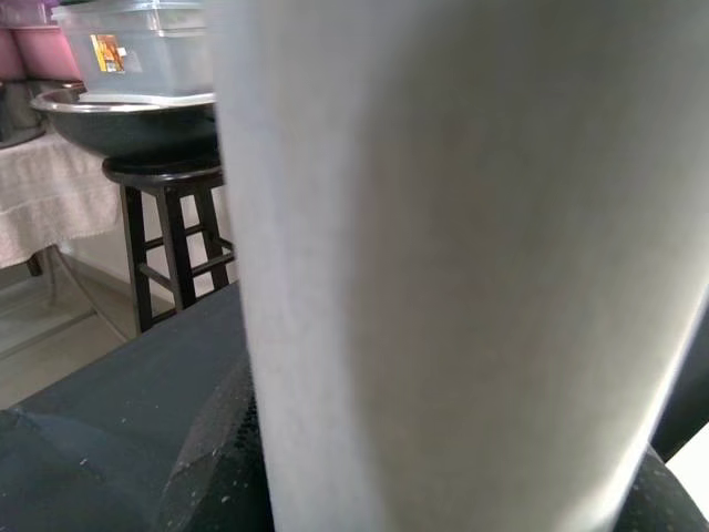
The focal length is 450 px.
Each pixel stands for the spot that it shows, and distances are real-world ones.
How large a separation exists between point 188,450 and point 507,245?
5.5 centimetres

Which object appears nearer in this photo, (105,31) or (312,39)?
(312,39)

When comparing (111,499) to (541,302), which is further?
(111,499)

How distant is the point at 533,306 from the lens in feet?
0.162

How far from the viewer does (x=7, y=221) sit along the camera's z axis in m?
0.840

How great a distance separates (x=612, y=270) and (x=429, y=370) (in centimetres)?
2.3

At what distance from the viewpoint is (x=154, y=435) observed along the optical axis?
0.234 metres

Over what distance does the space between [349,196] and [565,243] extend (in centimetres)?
2.3

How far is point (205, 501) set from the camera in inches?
2.37

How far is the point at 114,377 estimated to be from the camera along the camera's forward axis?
0.277m

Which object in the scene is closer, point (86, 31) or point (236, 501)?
point (236, 501)

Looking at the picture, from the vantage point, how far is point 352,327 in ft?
0.173

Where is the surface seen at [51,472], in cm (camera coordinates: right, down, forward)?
(-14.8, 10.2, 21.8)

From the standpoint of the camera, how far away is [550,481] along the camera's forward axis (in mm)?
59

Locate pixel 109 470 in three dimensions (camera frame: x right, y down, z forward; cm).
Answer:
(-11.9, 10.1, 21.6)

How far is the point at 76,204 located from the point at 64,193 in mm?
31

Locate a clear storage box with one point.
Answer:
(132, 44)

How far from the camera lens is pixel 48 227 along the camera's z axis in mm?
892
